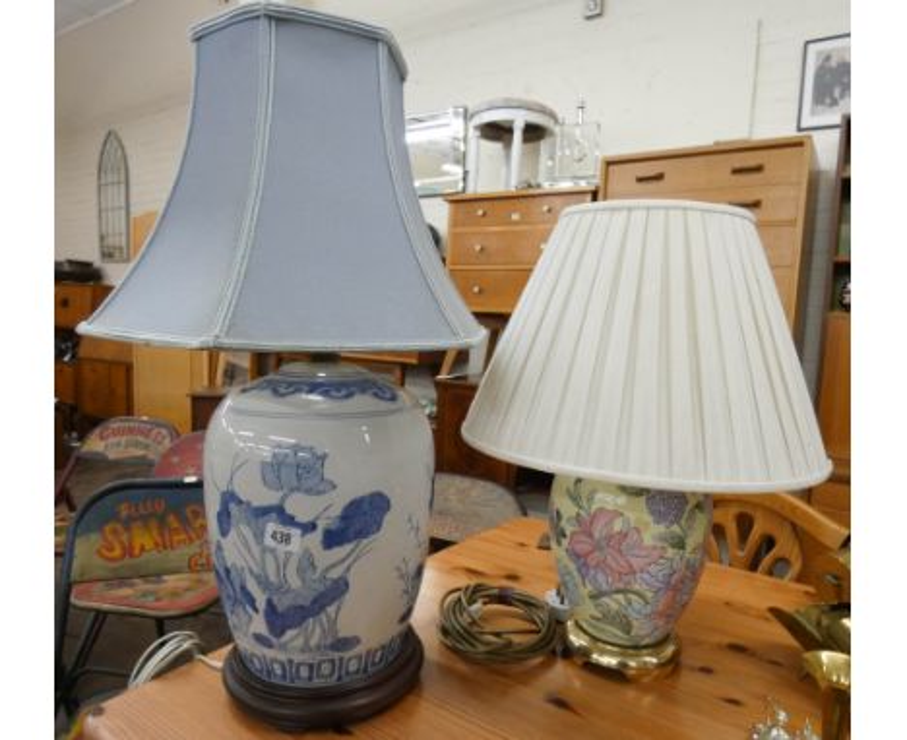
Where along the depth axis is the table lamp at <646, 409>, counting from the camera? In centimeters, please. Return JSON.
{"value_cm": 69.6}
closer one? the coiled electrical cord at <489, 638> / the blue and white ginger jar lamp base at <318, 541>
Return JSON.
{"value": "blue and white ginger jar lamp base"}
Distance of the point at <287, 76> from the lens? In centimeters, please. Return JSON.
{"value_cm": 65.8}
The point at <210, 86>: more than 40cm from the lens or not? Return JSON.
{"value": true}
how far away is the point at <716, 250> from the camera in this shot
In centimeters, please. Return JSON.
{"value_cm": 73.6}
